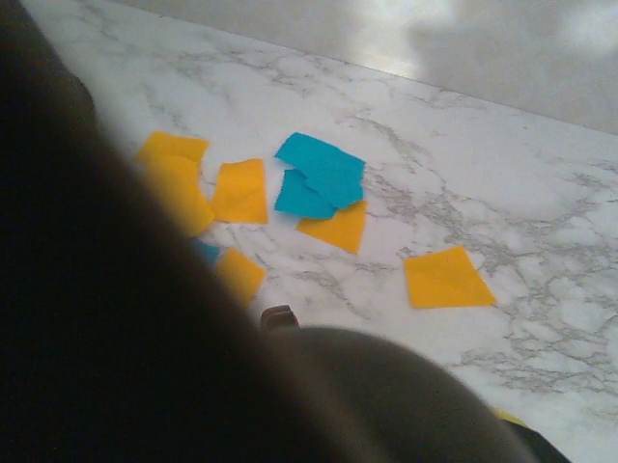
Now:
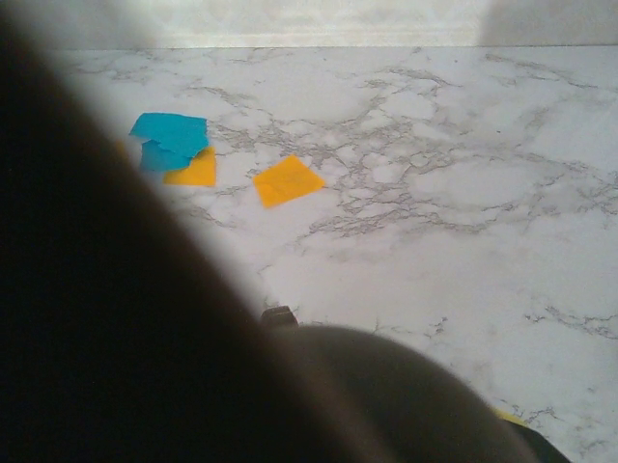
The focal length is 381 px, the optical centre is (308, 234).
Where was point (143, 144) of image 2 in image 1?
[286, 172]
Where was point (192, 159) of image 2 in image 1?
[338, 211]
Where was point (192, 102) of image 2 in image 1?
[354, 136]
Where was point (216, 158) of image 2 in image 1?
[366, 218]
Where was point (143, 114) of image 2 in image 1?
[295, 133]
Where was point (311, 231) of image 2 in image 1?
[463, 361]
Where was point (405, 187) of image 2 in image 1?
[602, 344]
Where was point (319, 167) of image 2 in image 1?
[490, 274]
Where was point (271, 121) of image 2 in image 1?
[443, 190]
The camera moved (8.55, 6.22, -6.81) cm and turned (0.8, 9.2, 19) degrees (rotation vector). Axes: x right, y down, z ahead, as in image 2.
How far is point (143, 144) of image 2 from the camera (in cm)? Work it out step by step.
Match in image 1: (286, 172)
Lens distortion: small
With the camera's turn undone = (286, 172) rotated by (-0.8, -9.2, -19) degrees = (206, 197)
Disparity in x = 206 − 143 = 63 px
Pixels from centre = 206 − 308 = -102 px
Depth = (focal length × move right − pixels from centre × move ahead) / disparity = (381 × 8.55 − (-102) × (-6.81)) / 63 = (3257.55 − 694.62) / 63 = 2562.93 / 63 = 40.7 cm
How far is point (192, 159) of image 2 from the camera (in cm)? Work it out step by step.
Match in image 1: (338, 211)
Lens distortion: small
With the camera's turn undone = (338, 211) rotated by (-0.8, -9.2, -19) degrees = (270, 218)
Disparity in x = 270 − 192 = 78 px
Pixels from centre = 270 − 308 = -38 px
Depth = (focal length × move right − pixels from centre × move ahead) / disparity = (381 × 8.55 − (-38) × (-6.81)) / 78 = (3257.55 − 258.78) / 78 = 2998.77 / 78 = 38.4 cm
